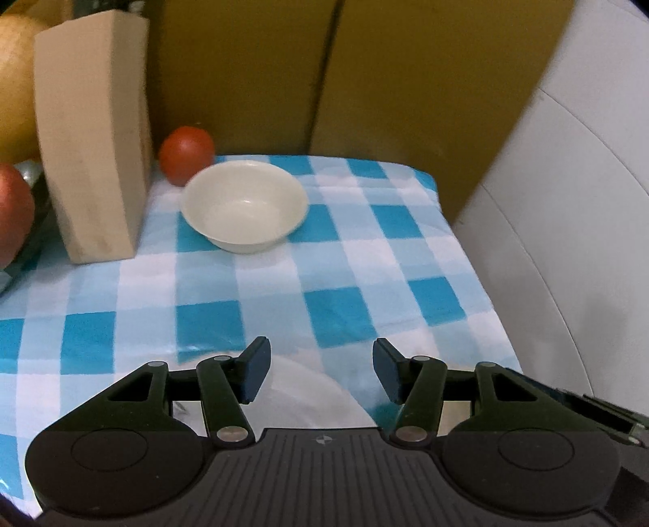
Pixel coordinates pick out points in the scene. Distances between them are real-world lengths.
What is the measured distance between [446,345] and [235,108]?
353 mm

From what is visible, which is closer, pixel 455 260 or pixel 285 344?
pixel 285 344

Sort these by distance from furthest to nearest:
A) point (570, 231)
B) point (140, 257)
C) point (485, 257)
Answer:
point (485, 257) → point (570, 231) → point (140, 257)

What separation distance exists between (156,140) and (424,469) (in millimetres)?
404

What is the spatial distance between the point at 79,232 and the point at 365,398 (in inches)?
11.24

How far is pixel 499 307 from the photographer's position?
21.02 inches

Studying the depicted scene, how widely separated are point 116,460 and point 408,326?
262 millimetres

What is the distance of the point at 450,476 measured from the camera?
0.151ft

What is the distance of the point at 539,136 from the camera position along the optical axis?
38.6 cm

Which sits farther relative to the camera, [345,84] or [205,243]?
[345,84]

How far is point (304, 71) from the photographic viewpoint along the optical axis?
0.295 m

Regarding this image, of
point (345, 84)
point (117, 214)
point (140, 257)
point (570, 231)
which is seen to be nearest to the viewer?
point (117, 214)

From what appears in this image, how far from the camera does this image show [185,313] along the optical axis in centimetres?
23.2

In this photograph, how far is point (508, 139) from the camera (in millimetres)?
444

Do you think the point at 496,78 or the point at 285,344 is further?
the point at 496,78

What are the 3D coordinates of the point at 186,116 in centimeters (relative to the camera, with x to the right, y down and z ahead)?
(-16.6, -19.3, 29.8)

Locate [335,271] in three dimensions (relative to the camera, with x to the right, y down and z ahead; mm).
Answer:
(9, -6, 291)

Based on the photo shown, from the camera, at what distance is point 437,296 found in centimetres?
30.6

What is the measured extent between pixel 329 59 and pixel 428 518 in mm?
385

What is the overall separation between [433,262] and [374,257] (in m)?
0.074

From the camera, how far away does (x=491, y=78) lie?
0.330 m

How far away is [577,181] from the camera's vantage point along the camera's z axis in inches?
13.31

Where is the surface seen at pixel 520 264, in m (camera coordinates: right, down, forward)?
(0.357, -0.025, 0.477)
